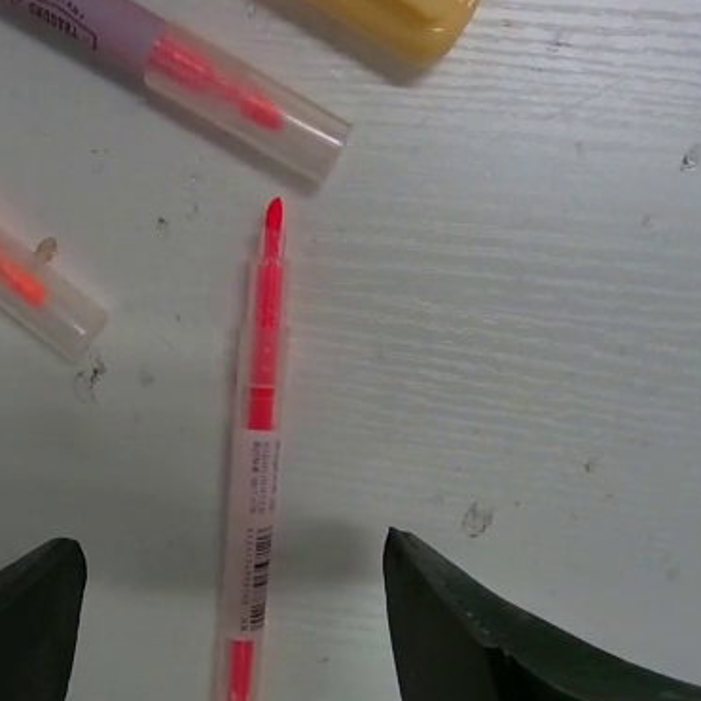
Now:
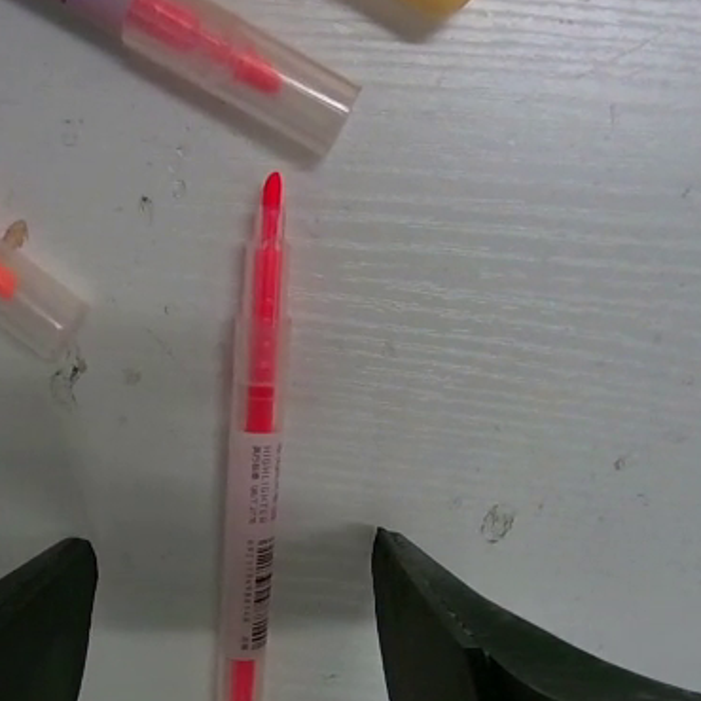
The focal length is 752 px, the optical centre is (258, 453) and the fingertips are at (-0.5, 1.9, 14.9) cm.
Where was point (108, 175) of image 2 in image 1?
[129, 199]
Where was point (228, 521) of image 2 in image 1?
[231, 511]
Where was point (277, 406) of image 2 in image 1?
[276, 406]
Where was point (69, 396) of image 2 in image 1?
[89, 396]
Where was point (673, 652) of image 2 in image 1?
[641, 643]
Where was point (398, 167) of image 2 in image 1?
[387, 195]
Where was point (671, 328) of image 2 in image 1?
[635, 342]
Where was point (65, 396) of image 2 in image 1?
[85, 395]
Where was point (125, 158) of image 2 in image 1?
[145, 184]
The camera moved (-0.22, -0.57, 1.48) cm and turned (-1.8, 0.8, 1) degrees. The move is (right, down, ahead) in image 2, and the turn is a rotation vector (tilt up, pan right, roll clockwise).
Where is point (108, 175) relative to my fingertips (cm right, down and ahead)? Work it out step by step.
In image 1: (129, 199)
Lens distortion: small
Corrected for the turn = (129, 199) rotated by (1.8, -0.8, -1) degrees = (112, 174)
Parallax in x = 112 - 108 = 4 px, too small to triangulate
Depth ≈ 13.0 cm
Right of the camera = (x - centre x) × depth / focal length = (108 - 258) × 13.0 / 752 = -2.6 cm
Down from the camera = (y - centre y) × depth / focal length = (175 - 453) × 13.0 / 752 = -4.8 cm
From the fingertips = (right, down, depth) - fingertips = (-2.6, -4.8, 13.0) - (-0.5, 1.9, 14.9) = (-2.1, -6.7, -1.9) cm
Would the fingertips close on that exact spot? no
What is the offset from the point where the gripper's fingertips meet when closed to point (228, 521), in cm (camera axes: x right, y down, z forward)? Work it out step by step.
In image 1: (231, 511)
Lens distortion: small
Corrected for the turn = (231, 511) rotated by (1.8, -0.8, -1) degrees = (221, 488)
Parallax in y = 488 - 521 = -33 px
Pixels from centre = 488 - 453 = 35 px
Depth = (focal length × move down - pixels from centre × move ahead) / parallax = (752 × (-0.57) - 35 × 1.48) / (-33) = (-428.64 - 51.8) / (-33) = -480.44 / (-33) = 14.6 cm
Right of the camera = (x - centre x) × depth / focal length = (228 - 258) × 14.6 / 752 = -0.6 cm
Down from the camera = (y - centre y) × depth / focal length = (521 - 453) × 14.6 / 752 = 1.3 cm
From the fingertips = (right, down, depth) - fingertips = (-0.6, 1.3, 14.6) - (-0.5, 1.9, 14.9) = (-0.1, -0.6, -0.3) cm
Would the fingertips close on that exact spot? yes
